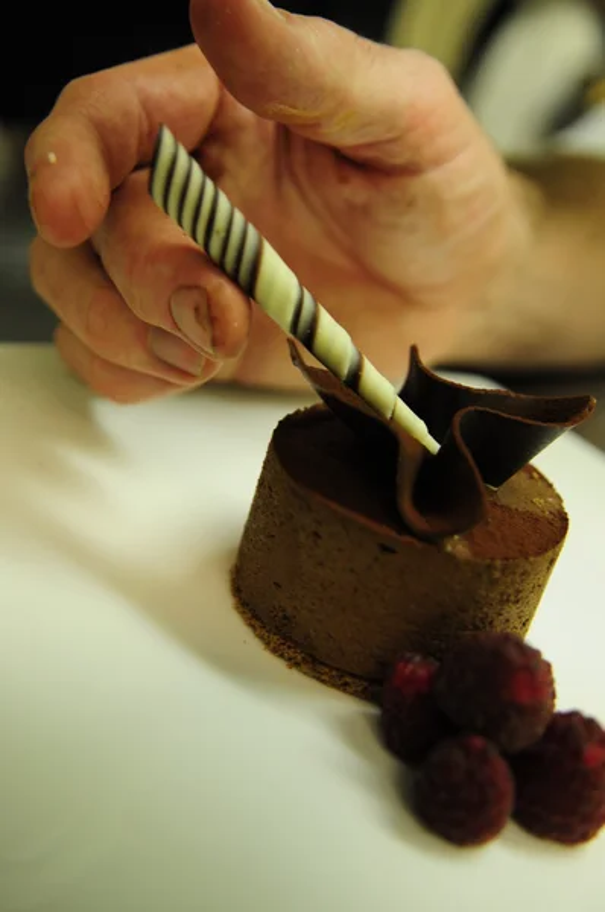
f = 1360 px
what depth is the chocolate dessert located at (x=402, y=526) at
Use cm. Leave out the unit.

26.9

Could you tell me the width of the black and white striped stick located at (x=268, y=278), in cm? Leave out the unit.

0.9

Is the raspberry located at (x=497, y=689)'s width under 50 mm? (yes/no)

Yes

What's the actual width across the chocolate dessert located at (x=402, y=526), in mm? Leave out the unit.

67

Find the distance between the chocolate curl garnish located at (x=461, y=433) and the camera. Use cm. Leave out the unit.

28.0

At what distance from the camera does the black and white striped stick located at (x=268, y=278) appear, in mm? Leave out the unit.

254

